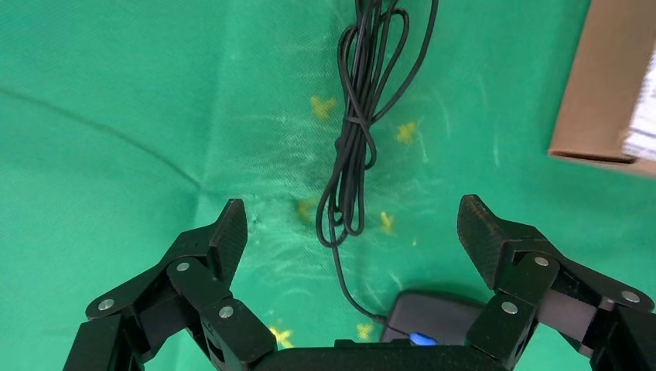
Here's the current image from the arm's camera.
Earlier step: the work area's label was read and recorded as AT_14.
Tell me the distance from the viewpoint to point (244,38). 171 millimeters
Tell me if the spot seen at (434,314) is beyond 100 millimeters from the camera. yes
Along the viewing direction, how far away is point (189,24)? 163 millimeters
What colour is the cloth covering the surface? The cloth is green.
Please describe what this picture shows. A black gripper is open over a green cloth with yellow marks, where a bundled black cable leads to a dark device with a blue part, and part of a brown cardboard box is at the upper right.
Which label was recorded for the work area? The recorded label was AT_14.
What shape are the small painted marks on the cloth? The marks are roughly shaped like crosses.
